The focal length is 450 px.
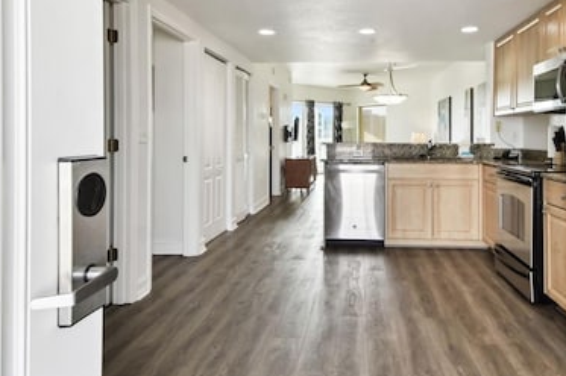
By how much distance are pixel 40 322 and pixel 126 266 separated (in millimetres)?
2667

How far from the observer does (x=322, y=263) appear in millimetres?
4237

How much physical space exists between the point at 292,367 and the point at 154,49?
317 cm

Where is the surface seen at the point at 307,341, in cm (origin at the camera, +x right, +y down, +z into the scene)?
(15, 85, 263)

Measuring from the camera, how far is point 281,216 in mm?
6649

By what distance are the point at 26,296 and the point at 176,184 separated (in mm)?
3762

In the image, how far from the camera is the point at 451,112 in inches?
325

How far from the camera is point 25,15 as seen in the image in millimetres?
682

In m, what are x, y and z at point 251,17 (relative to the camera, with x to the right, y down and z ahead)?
(-0.27, -1.53, 3.92)

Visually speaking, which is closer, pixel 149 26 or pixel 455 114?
pixel 149 26

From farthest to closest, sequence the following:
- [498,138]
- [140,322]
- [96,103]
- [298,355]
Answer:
[498,138]
[140,322]
[298,355]
[96,103]

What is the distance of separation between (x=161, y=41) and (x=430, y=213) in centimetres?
314

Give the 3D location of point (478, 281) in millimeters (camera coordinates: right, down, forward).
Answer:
(1574, 740, 3520)

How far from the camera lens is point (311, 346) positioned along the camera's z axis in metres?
2.57

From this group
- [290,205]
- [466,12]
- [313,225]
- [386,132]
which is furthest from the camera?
[386,132]

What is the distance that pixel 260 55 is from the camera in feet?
19.0

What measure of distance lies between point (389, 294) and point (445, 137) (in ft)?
20.7

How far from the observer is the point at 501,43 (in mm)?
4320

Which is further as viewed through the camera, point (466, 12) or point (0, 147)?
point (466, 12)

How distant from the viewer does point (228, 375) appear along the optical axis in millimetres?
2316

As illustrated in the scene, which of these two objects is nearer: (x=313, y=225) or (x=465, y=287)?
(x=465, y=287)

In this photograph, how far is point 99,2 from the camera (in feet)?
2.74

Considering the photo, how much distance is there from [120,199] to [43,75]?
2656 mm
